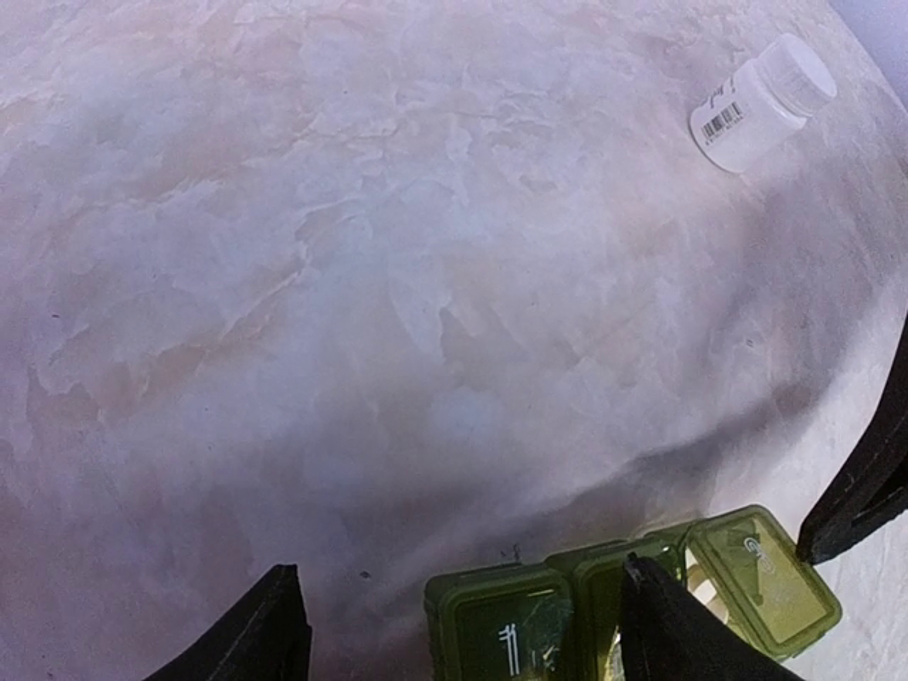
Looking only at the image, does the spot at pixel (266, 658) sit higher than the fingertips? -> no
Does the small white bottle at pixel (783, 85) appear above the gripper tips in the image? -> yes
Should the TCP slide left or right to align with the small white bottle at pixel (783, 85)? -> right
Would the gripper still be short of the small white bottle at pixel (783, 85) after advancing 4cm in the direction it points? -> yes
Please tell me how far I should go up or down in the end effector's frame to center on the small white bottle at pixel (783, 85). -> 10.8cm up
